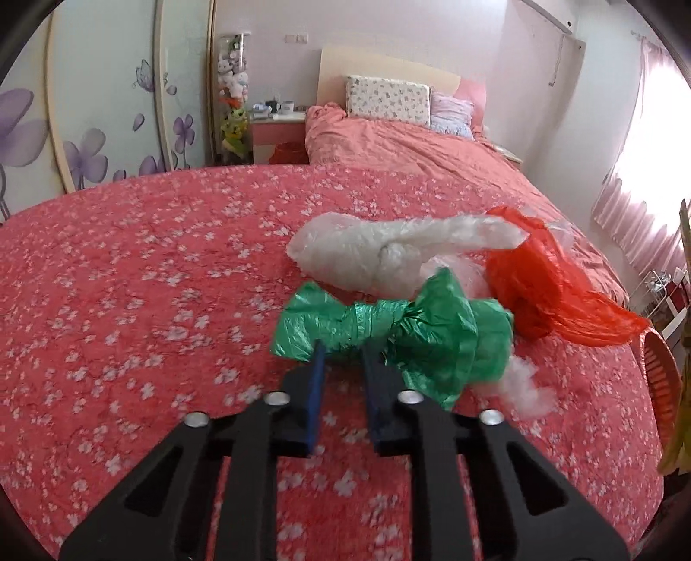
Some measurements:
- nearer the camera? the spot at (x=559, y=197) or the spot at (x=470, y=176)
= spot at (x=470, y=176)
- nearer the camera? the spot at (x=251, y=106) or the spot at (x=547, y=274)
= spot at (x=547, y=274)
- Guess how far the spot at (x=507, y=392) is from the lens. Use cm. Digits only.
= 14.5
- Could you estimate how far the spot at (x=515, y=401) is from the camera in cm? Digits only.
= 14.0
